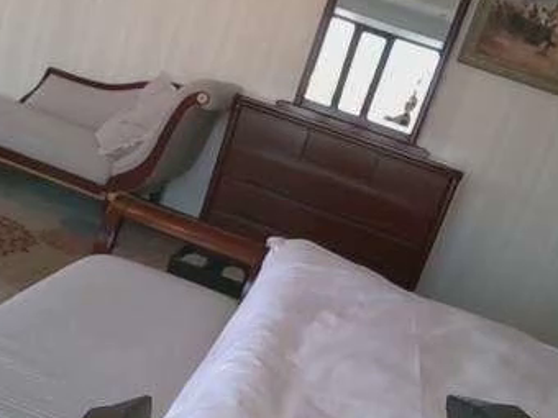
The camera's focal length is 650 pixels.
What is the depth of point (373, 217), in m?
3.184
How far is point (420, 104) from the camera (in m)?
3.451
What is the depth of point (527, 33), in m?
3.312
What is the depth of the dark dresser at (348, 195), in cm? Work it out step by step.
Real size ≈ 112.8 cm
Endpoints: (220, 154), (439, 225)
Apparent size = √((439 - 220)² + (225 - 154)²) = 230 px
Distance from the camera = focal length · real size / apparent size = 650 · 112.8 / 230 = 318.8 cm
